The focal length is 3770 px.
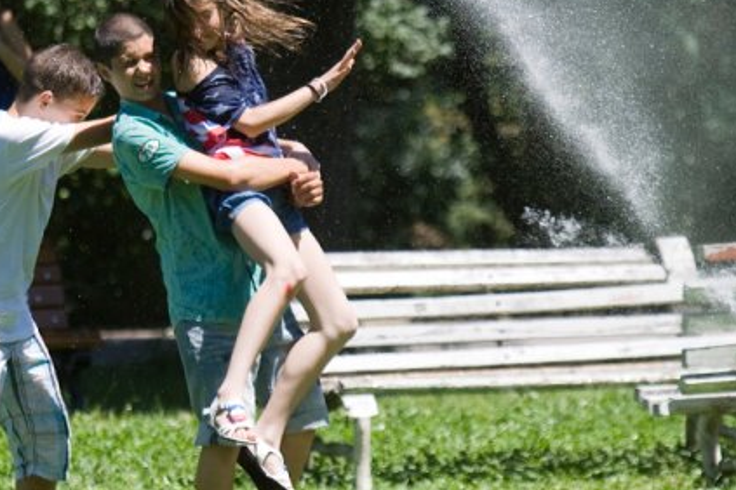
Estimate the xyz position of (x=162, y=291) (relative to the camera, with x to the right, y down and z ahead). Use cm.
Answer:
(-153, 34, 2804)

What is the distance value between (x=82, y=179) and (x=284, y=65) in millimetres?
5467

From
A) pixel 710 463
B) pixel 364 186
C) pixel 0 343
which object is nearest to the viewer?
pixel 0 343

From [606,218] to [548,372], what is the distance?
991cm

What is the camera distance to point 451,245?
102 ft

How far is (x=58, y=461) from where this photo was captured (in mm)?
10831

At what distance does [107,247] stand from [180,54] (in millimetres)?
16639

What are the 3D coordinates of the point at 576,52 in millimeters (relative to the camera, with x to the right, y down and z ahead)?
(1169, -1077, 21089)

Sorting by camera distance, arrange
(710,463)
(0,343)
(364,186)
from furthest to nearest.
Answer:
1. (364,186)
2. (710,463)
3. (0,343)

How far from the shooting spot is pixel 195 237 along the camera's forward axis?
35.0 feet

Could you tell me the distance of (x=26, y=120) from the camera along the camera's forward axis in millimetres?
10400

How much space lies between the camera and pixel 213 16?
10.5m

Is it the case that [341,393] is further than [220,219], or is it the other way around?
[341,393]

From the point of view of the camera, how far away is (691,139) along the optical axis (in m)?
25.5

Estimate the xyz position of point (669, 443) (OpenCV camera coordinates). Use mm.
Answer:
(1418, 939, 17748)

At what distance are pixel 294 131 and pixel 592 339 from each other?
11.5 feet

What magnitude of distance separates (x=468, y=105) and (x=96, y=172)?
162 inches

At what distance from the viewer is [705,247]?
1552 centimetres

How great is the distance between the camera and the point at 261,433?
10.4m

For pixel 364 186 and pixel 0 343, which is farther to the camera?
pixel 364 186

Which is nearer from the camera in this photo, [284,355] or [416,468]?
[284,355]

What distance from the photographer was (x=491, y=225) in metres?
31.4

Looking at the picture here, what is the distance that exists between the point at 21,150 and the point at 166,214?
62 cm
